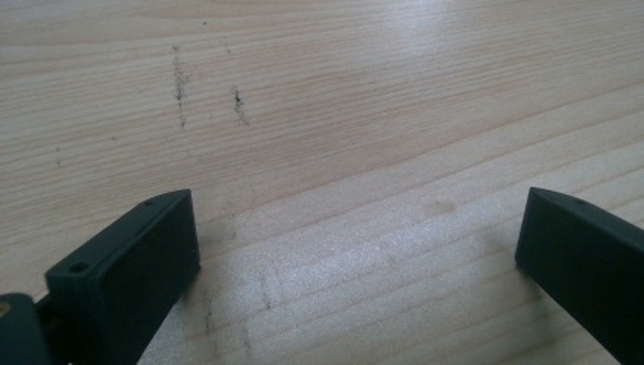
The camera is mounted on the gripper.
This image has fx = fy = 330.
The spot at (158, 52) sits 136 millimetres from the camera.
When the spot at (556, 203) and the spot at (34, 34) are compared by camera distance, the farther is the spot at (34, 34).
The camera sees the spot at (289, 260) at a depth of 99 millimetres.
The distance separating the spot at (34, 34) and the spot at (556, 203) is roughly 201 millimetres.
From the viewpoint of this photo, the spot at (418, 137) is 118 millimetres away.
